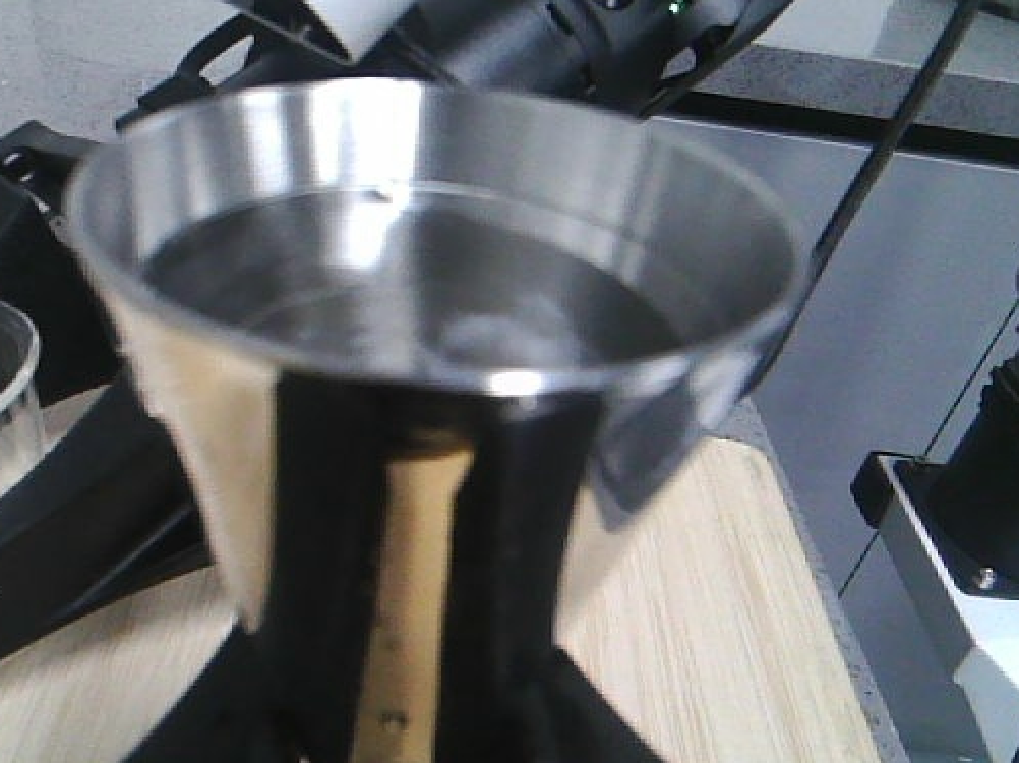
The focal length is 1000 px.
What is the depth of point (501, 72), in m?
0.206
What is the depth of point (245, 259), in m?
0.099
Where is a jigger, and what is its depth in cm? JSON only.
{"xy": [417, 312], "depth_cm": 10.5}
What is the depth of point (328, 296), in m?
0.103
